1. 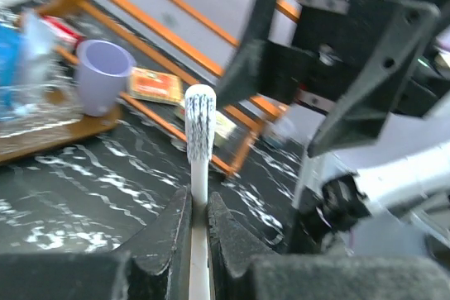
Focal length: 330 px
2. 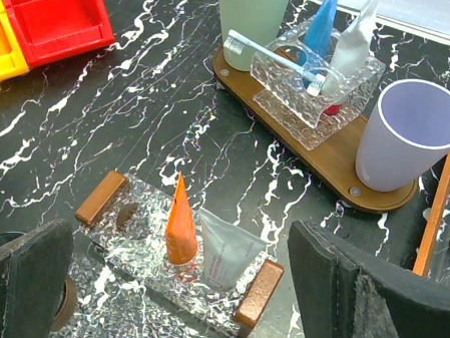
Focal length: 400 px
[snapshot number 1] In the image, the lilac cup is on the left.
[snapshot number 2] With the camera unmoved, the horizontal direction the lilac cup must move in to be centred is left.
